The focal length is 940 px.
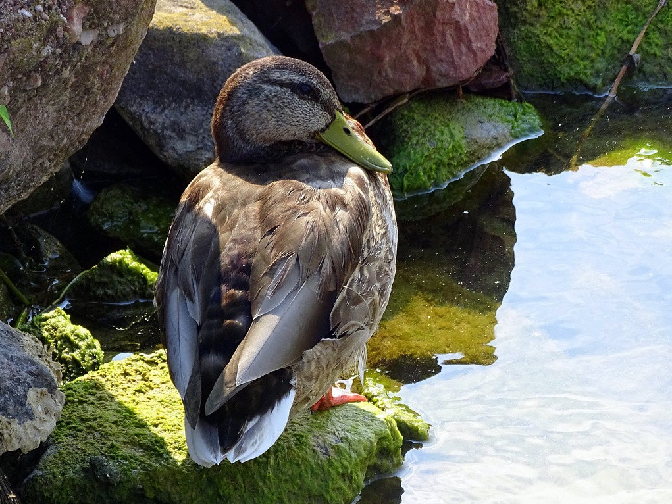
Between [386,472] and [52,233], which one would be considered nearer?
[386,472]

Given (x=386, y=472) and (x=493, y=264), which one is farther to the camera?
(x=493, y=264)

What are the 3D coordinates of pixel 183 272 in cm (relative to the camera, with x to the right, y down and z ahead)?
(-55, 7, 340)

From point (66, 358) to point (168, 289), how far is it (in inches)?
39.9

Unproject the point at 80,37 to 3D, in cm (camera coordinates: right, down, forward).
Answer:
(-92, -77, 343)

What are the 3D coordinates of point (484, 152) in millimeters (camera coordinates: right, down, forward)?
(983, -655, 6222)

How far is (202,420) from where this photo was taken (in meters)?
3.05

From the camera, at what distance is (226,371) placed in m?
2.94

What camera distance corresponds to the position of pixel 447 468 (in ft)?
12.5

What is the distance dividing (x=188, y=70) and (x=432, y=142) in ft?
5.31

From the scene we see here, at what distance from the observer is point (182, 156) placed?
17.9 ft

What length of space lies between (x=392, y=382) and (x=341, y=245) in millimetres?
1105

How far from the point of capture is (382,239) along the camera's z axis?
3.87 m

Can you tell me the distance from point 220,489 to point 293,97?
1748 mm

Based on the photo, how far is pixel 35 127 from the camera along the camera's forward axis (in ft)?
11.8

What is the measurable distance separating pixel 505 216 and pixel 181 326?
2.79 metres

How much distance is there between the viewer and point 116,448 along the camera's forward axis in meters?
3.48

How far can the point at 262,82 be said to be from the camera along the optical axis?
165 inches

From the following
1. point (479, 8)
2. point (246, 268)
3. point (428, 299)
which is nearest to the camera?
point (246, 268)

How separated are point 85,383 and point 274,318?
117 cm

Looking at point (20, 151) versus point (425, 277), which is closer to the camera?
point (20, 151)

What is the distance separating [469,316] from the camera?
472cm

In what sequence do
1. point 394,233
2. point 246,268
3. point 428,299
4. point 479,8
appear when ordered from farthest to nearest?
1. point 479,8
2. point 428,299
3. point 394,233
4. point 246,268
